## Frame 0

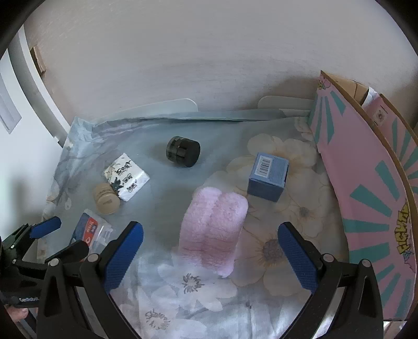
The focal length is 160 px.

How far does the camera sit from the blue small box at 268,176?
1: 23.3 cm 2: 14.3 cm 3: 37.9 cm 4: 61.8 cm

2: 14.3 cm

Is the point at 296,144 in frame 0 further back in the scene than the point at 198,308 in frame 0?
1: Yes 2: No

1: Yes

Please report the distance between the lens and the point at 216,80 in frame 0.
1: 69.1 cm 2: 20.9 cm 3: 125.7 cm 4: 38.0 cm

2: 20.9 cm

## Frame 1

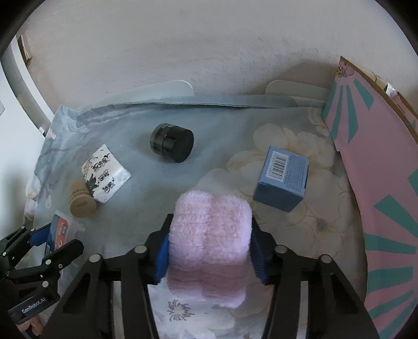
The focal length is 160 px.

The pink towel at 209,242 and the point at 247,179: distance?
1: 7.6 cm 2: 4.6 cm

1: 7.6 cm

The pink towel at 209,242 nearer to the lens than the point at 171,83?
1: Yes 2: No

1: Yes

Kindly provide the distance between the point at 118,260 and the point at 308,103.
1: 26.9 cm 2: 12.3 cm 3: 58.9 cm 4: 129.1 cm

1: 26.9 cm

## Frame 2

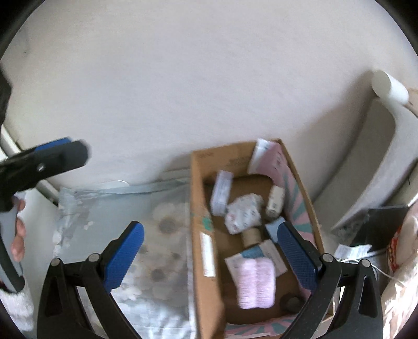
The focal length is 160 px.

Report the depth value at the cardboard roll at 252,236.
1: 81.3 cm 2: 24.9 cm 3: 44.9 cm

2: 24.9 cm

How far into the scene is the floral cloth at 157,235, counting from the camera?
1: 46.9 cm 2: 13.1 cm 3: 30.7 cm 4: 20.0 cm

3: 30.7 cm

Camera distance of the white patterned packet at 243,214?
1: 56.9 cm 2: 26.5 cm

2: 26.5 cm

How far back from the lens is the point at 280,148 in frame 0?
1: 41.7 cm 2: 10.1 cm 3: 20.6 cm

3: 20.6 cm

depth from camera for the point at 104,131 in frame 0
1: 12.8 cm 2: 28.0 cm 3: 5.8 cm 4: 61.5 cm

2: 28.0 cm

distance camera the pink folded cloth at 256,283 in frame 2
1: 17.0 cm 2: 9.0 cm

1: 17.0 cm

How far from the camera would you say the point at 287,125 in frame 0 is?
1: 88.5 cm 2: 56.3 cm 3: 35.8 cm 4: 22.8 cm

4: 22.8 cm

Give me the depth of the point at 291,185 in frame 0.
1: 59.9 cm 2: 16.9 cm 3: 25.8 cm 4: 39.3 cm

2: 16.9 cm

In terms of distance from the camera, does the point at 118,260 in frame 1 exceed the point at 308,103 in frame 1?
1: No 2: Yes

1: No

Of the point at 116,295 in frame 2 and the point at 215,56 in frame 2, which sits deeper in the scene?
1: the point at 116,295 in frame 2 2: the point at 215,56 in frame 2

1: the point at 116,295 in frame 2

